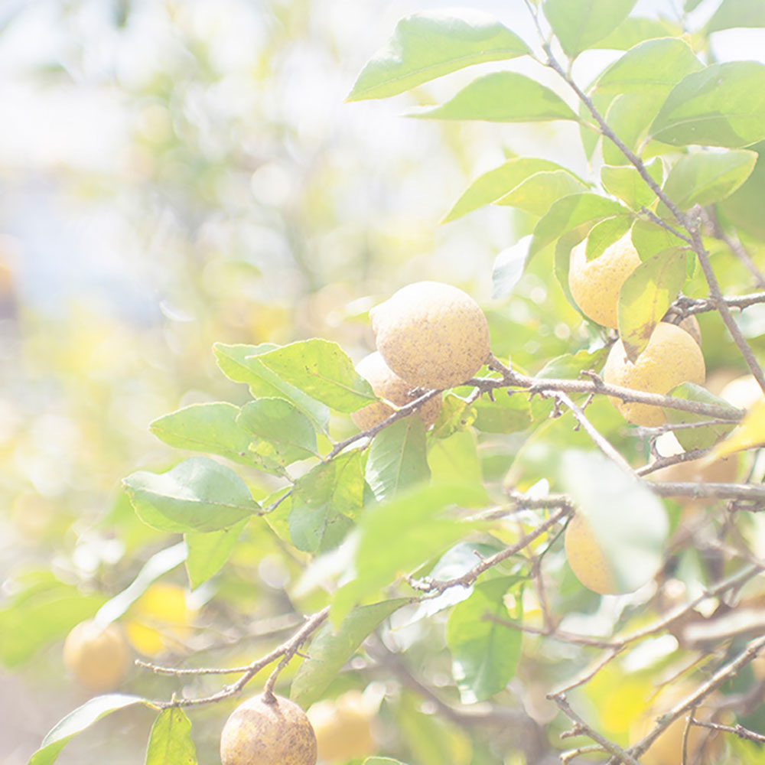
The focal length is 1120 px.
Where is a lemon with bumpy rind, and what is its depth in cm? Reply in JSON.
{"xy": [431, 335], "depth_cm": 63.5}
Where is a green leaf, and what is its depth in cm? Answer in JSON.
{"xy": [434, 50], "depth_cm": 64.2}
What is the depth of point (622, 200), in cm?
67.1
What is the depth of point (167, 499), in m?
0.663
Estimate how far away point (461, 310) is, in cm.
64.8
